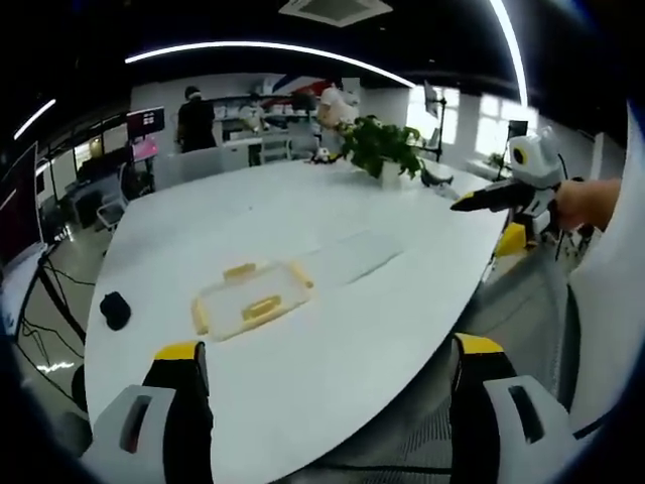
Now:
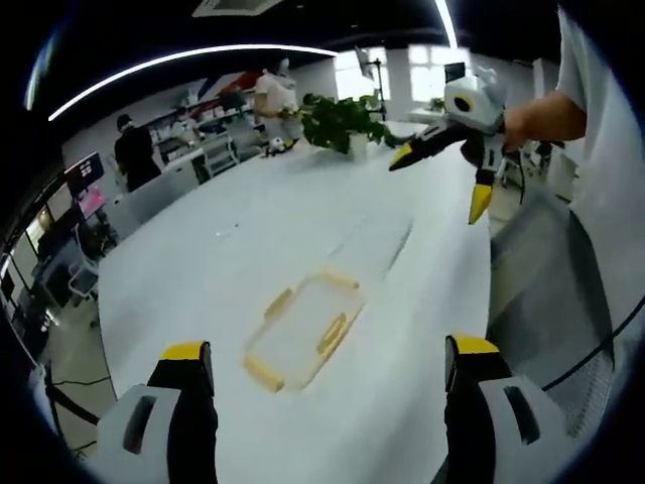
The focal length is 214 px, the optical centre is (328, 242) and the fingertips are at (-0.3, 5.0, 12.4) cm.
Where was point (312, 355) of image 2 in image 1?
[242, 320]
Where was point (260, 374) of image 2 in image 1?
[197, 316]
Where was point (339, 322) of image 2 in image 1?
[271, 301]
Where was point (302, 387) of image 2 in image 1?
[221, 340]
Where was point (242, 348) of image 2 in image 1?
[197, 292]
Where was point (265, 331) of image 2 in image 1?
[221, 289]
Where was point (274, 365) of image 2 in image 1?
[210, 314]
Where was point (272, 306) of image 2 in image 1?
[233, 270]
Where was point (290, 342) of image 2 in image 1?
[232, 303]
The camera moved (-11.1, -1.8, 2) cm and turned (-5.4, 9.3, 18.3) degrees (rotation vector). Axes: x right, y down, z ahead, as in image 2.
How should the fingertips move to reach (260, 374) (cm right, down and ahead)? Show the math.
Same point in image 1: (197, 316)
Lens distortion: too large to triangulate
Depth by eye ≈ 23.0 cm
Right of the camera ≈ -8.8 cm
Down from the camera ≈ 17.2 cm
From the fingertips = (right, down, depth) - fingertips = (-8.8, 17.2, 23.0) - (-0.3, 5.0, 12.4) = (-8.5, 12.2, 10.6) cm
Between the fingers? no
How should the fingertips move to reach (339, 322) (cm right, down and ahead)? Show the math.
Same point in image 1: (271, 301)
Lens distortion: small
Corrected for the turn = (271, 301) rotated by (5.4, -9.3, -18.3) degrees = (254, 303)
Disparity in x = 254 - 339 = -85 px
Pixels from centre = 254 - 328 = -74 px
Depth = (focal length × move right - pixels from centre × move ahead) / disparity = (214 × (-11.1) - (-74) × 2) / (-85) = (-2375.4 - (-148)) / (-85) = -2227.4 / (-85) = 26.2 cm
Right of the camera ≈ 1.4 cm
Down from the camera ≈ 10.3 cm
From the fingertips = (right, down, depth) - fingertips = (1.4, 10.3, 26.2) - (-0.3, 5.0, 12.4) = (1.7, 5.3, 13.8) cm
Between the fingers? no
